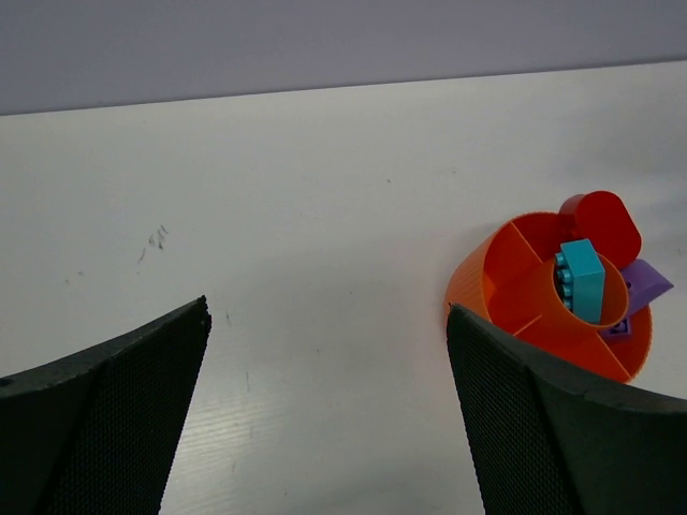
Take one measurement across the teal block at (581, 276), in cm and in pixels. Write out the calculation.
Real size: about 5.8 cm
Edges: (581, 239), (581, 319)
Apparent size = 319 - 239 = 80 px
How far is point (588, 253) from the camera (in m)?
0.283
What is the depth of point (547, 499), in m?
0.077
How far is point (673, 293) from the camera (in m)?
0.454
